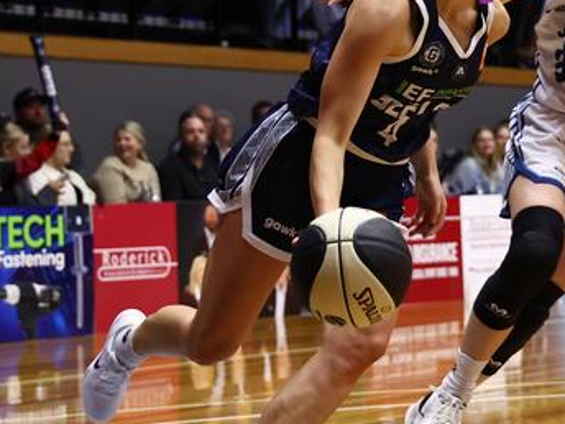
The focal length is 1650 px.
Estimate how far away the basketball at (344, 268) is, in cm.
366.6
